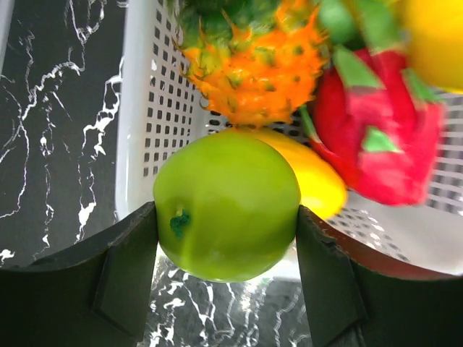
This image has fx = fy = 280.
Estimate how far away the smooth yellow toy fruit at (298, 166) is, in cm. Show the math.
True size ≈ 8.8 cm
Opposite edges: (265, 130), (339, 211)
Size in the image = √((339 - 265)² + (211 - 130)²) = 110 px
Distance = focal length · true size / size in the image = 280 · 8.8 / 110 = 22.4 cm
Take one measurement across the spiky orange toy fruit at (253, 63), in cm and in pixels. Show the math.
True size ≈ 9.5 cm
Opposite edges: (189, 63), (325, 63)
Size in the image = 325 - 189 = 136 px
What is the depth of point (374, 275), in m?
0.068
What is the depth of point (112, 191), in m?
0.292
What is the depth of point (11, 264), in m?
0.302
